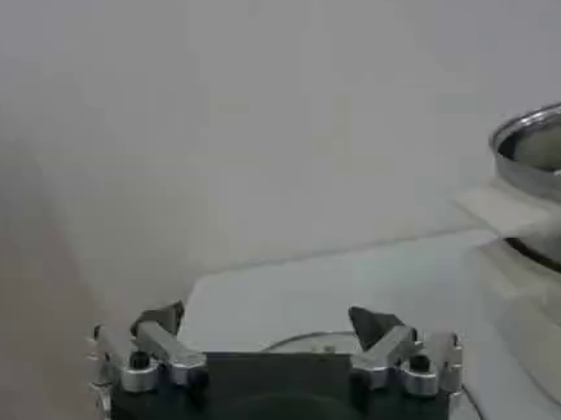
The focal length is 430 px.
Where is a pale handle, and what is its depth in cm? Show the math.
Pixel: (521, 216)
Endpoints: (465, 192), (559, 233)
Apparent size = √((559 - 465)² + (233 - 192)²) = 103 px
True size ≈ 7.7 cm
Depth = focal length × true size / apparent size = 430 × 7.7 / 103 = 32.1 cm
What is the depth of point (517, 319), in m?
0.394
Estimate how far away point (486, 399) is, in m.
0.391
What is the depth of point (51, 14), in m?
0.655
